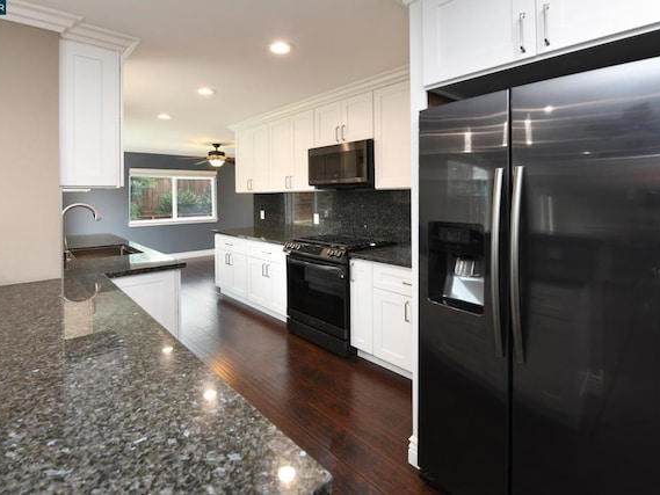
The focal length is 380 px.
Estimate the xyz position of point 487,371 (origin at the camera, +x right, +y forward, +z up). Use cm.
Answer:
(59, 146, -47)

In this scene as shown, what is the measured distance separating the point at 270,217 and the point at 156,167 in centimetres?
382

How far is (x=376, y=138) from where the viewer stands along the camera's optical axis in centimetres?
327

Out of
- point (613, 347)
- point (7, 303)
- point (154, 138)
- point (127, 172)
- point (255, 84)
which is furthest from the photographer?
point (127, 172)

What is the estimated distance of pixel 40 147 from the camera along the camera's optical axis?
199 cm

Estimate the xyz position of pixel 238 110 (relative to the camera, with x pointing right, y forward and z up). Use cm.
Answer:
(-103, 425, 154)

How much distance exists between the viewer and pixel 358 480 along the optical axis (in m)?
1.79

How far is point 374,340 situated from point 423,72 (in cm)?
196

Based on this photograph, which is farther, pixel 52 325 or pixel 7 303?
pixel 7 303

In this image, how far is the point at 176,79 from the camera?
3.10m

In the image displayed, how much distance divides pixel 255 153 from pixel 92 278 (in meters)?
3.06

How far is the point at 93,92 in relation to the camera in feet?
7.09

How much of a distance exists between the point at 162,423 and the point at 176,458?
0.40 ft

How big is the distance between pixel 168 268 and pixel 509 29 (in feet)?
7.24

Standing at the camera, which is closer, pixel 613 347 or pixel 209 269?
pixel 613 347

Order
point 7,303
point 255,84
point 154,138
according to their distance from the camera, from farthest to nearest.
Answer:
point 154,138 → point 255,84 → point 7,303

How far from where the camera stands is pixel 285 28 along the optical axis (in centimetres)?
224

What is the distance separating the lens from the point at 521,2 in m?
1.41

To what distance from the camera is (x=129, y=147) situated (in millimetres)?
6913

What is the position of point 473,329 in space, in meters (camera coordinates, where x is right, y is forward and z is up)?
(0.55, 1.49, -0.32)

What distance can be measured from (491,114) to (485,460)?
1308 millimetres

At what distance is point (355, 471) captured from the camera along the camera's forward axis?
185 centimetres
